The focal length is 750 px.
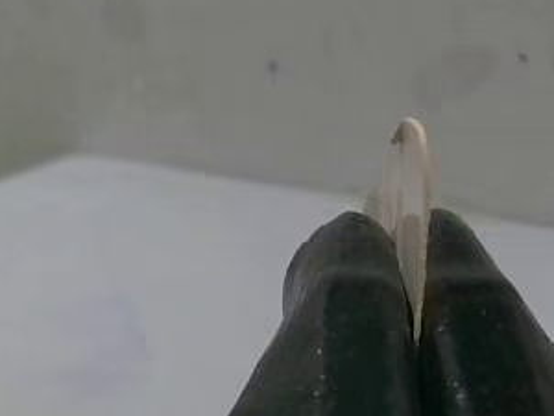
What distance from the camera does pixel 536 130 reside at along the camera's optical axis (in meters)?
0.805

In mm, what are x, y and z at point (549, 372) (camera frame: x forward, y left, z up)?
(64, -24, -14)

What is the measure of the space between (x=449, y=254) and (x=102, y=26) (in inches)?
33.31

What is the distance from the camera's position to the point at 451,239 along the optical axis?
81 mm

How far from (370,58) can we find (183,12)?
215mm

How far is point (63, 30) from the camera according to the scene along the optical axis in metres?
0.879

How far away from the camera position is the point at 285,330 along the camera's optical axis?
0.072 m

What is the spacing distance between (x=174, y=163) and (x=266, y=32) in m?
0.184

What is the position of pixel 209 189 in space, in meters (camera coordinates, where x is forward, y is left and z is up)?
(0.819, 0.071, 0.021)

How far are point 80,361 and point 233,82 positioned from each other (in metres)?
0.490

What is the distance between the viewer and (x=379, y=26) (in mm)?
824

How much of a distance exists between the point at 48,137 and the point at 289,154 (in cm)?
29.1

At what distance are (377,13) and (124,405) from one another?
1.879 ft

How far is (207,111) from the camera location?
862mm

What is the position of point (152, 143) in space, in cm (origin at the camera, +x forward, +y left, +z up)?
(88.3, 14.3, 7.6)

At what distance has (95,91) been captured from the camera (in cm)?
88.6

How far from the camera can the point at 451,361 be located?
0.214 ft

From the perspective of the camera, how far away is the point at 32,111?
910 millimetres
